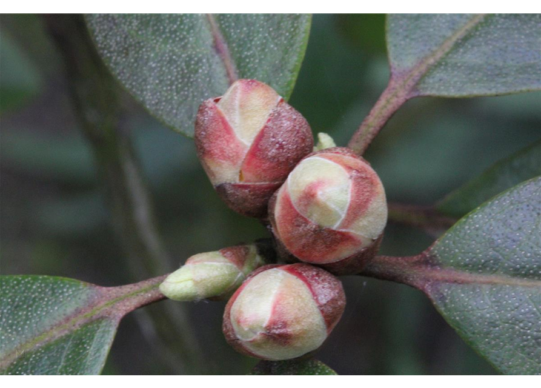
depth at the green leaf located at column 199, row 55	3.7 in
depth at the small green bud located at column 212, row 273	3.1 in
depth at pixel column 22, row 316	3.3 in
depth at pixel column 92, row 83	4.4 in
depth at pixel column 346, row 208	2.9 in
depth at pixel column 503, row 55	3.6 in
